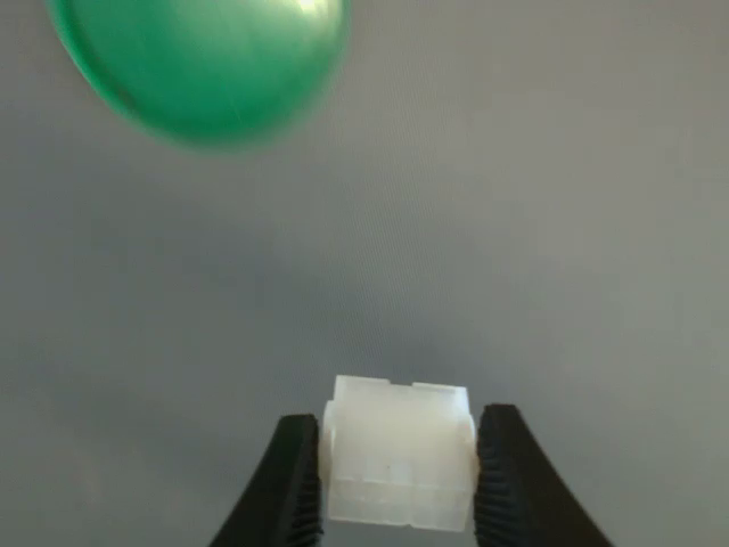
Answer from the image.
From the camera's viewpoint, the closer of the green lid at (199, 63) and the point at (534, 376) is the green lid at (199, 63).
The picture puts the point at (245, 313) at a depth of 24.5 centimeters.
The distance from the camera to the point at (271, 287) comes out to 24.2 centimeters.
